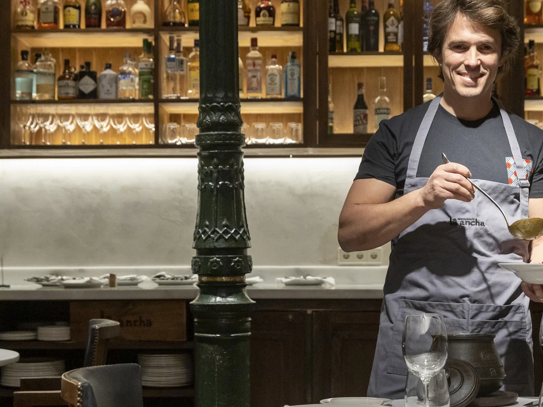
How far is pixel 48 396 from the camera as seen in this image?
258cm

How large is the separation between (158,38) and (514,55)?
2.57 metres

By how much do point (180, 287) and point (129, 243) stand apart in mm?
800

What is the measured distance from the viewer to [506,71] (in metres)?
2.30

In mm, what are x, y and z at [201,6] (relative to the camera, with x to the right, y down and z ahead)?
(-186, -522, 2361)

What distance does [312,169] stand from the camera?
4.75 metres

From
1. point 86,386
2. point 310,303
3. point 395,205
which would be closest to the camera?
point 86,386

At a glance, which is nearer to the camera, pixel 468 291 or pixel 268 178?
pixel 468 291

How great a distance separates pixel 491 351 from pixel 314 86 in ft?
9.47

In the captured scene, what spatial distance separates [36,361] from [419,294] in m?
2.40

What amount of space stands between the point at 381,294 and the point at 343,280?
800mm

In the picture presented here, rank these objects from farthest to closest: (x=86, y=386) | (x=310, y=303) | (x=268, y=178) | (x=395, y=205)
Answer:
1. (x=268, y=178)
2. (x=310, y=303)
3. (x=395, y=205)
4. (x=86, y=386)

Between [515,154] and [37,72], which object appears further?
[37,72]

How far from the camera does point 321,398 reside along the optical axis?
391 cm

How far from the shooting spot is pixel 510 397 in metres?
1.77

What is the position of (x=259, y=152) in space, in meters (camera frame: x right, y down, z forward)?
(-0.06, -0.26, 4.49)

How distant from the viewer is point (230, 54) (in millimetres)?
2350

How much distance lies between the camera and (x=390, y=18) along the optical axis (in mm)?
4529

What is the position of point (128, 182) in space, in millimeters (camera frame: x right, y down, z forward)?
(-771, -116, 4798)

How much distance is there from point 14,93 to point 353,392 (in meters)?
2.26

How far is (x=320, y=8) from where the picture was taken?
4449 millimetres

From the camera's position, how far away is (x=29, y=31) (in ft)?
14.9

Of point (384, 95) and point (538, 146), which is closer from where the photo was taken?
point (538, 146)
